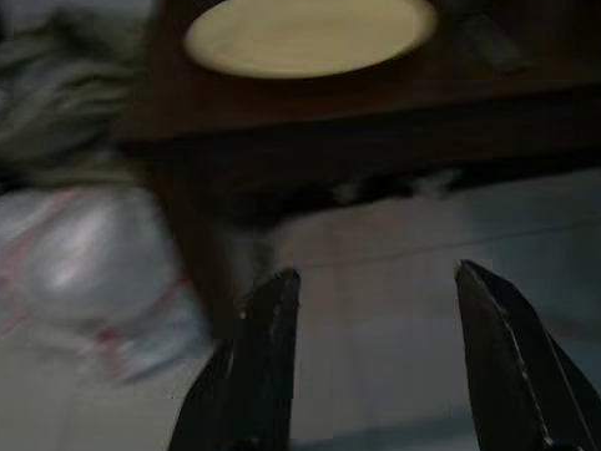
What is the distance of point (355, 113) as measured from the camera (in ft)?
1.134

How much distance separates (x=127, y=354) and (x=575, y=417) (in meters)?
1.035

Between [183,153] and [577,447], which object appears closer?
[577,447]

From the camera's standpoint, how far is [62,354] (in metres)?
1.040

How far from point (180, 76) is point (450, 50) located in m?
0.219

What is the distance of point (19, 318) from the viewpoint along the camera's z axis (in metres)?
1.000

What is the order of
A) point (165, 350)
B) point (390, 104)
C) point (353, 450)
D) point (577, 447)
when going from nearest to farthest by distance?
point (577, 447)
point (390, 104)
point (353, 450)
point (165, 350)

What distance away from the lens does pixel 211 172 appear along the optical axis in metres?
0.379

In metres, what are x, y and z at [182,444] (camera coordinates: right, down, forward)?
(-0.015, 0.029, 0.069)

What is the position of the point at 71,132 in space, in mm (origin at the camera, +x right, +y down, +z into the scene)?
(-421, -172, 975)

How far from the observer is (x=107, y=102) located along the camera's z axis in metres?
0.978

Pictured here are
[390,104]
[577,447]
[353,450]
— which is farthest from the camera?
[353,450]

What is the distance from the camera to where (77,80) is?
3.387 ft

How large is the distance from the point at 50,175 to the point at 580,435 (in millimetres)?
1128

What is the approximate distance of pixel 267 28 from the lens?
466 millimetres

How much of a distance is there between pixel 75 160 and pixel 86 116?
0.341 ft

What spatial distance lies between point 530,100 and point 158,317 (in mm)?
853

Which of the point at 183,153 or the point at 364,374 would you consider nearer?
the point at 183,153

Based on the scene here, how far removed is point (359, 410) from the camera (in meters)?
0.908

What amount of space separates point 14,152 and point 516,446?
1095 millimetres

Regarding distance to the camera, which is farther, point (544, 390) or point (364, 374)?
point (364, 374)

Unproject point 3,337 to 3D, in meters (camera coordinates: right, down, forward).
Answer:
(-0.636, 0.240, 1.148)

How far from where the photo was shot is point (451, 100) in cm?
34.1
